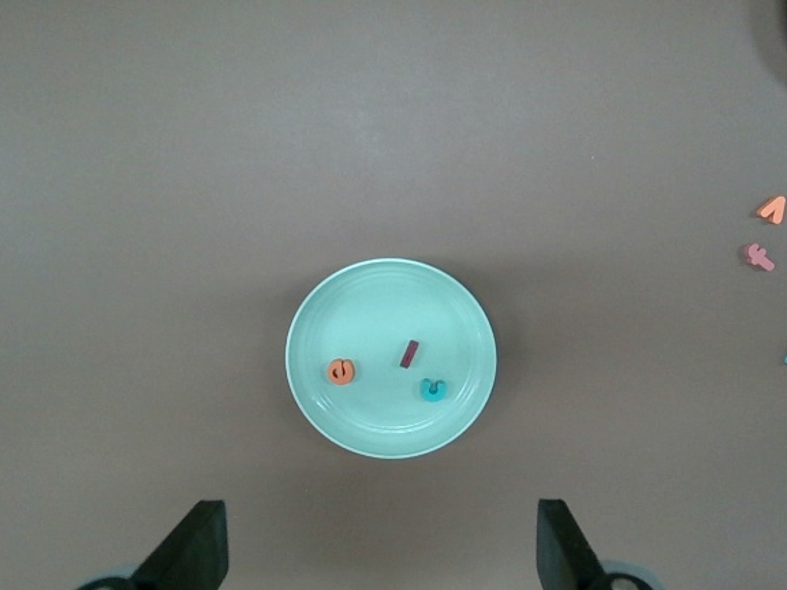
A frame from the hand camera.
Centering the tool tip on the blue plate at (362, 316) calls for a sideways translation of 4 centimetres left.
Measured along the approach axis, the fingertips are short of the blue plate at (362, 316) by 35 centimetres.
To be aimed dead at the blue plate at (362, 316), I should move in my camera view up.
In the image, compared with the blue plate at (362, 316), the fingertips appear lower.
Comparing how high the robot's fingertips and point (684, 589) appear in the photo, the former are higher.
